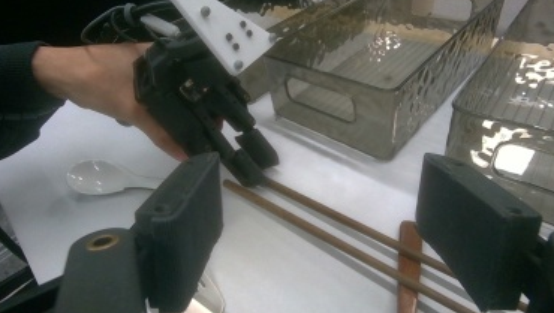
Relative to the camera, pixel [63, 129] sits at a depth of 43.7 cm.
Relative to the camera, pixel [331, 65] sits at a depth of 42.4 cm.
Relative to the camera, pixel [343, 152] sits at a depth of 31.4 cm.
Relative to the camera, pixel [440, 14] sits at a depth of 42.5 cm.
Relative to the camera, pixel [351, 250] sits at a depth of 23.4 cm.
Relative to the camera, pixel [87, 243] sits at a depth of 6.4 cm.
